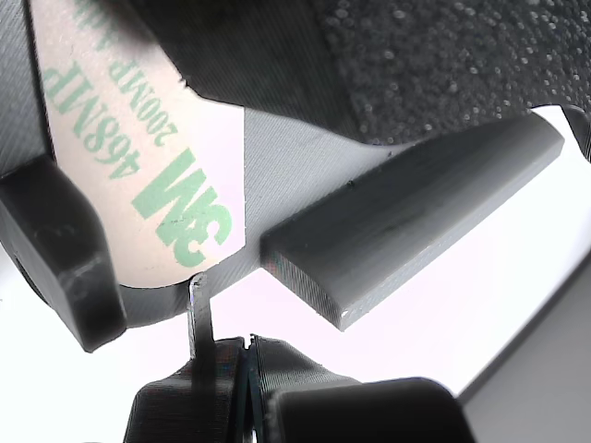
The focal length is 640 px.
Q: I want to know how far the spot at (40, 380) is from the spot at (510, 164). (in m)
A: roughly 0.152 metres
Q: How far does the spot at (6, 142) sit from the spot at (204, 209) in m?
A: roughly 0.039 metres
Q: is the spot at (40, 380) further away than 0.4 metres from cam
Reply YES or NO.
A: NO
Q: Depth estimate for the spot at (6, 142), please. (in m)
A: roughly 0.068 metres
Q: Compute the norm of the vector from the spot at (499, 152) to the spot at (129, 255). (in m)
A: roughly 0.093 metres
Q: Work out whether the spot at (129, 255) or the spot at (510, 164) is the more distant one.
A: the spot at (510, 164)
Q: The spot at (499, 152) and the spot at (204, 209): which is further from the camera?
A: the spot at (499, 152)
